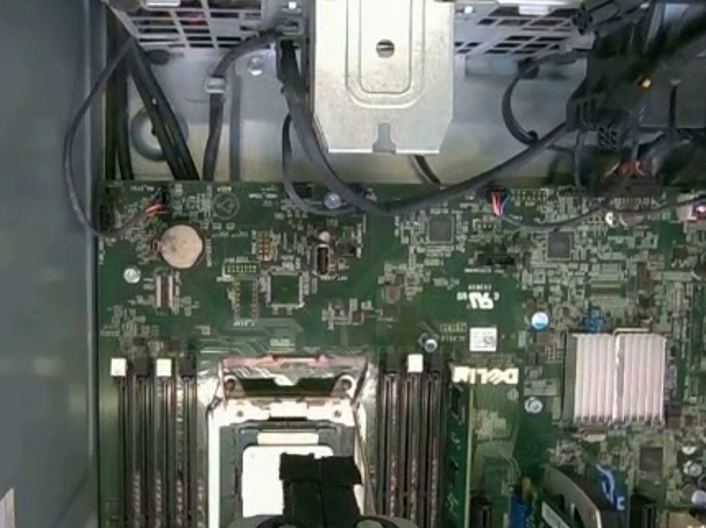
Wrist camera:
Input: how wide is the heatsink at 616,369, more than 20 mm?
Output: yes
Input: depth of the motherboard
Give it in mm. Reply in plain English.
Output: Seen from the camera, the motherboard lies at a depth of 320 mm.
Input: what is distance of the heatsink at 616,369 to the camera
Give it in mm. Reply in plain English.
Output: The depth of the heatsink at 616,369 is 312 mm.
